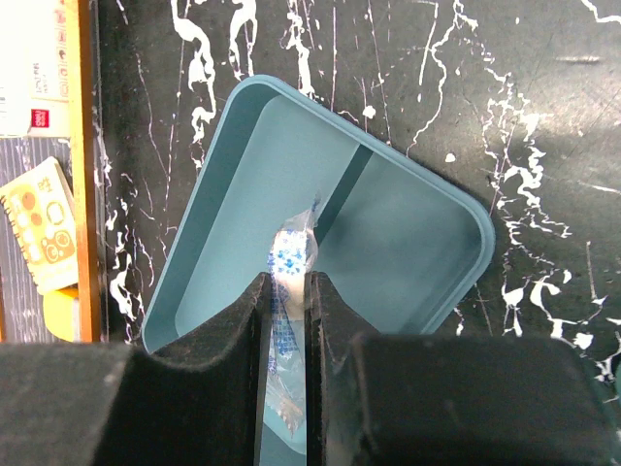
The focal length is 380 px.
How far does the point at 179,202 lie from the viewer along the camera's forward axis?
276 millimetres

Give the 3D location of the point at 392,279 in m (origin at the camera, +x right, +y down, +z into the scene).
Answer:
(0.045, 0.023, 0.210)

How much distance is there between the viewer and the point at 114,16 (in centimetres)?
27.6

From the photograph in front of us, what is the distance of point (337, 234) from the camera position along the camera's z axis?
22.1 cm

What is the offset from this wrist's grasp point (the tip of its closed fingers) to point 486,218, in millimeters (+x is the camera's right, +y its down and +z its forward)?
(81, -24, 9)

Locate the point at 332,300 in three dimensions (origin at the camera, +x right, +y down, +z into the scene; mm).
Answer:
(6, 18, 110)

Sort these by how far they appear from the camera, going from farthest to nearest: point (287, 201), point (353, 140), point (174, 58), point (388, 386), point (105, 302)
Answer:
1. point (105, 302)
2. point (174, 58)
3. point (287, 201)
4. point (353, 140)
5. point (388, 386)

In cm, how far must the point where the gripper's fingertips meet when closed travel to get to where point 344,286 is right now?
8.2

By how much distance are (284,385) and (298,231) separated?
5.9 centimetres

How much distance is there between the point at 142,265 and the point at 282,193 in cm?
15.0

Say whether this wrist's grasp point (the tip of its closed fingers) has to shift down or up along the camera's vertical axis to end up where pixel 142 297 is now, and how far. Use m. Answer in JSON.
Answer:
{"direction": "down", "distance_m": 0.034}

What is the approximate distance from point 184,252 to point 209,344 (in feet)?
0.623

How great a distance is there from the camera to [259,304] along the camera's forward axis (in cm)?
10.7

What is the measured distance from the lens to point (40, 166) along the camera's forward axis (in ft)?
1.068

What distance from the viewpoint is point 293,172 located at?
226 mm

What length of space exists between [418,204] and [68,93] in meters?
0.261

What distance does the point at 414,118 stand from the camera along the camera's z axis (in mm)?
191

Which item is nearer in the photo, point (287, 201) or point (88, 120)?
point (287, 201)

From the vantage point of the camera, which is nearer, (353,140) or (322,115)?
(322,115)

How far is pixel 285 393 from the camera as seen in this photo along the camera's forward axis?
0.146 m

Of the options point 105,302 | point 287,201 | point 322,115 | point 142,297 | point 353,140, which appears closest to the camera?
point 322,115

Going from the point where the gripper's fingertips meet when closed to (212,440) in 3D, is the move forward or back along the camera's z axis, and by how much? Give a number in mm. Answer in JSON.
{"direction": "back", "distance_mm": 93}

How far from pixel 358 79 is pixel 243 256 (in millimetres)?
131

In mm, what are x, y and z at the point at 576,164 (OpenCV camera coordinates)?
(115, -31, 163)

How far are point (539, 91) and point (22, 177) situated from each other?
0.392 meters

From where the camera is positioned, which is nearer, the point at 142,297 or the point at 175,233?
the point at 175,233

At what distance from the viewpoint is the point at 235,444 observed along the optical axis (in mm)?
68
